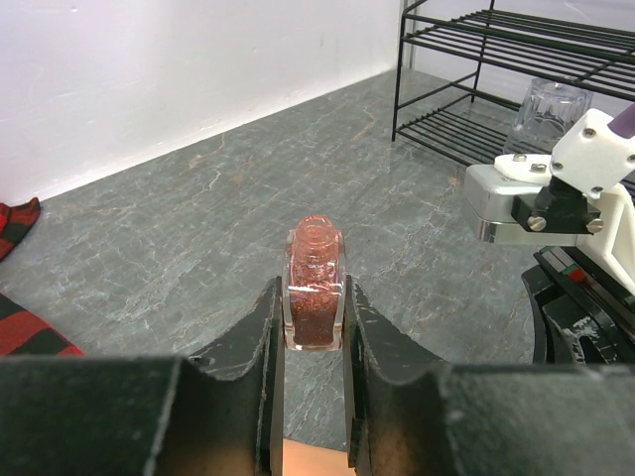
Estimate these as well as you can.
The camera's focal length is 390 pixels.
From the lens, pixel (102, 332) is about 34.6 cm away.
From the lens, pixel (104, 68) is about 50.2 cm away.
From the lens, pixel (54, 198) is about 50.7 cm away.
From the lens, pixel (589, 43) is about 47.5 cm away.
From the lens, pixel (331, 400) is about 29.0 cm away.
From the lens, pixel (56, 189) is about 52.0 cm away.
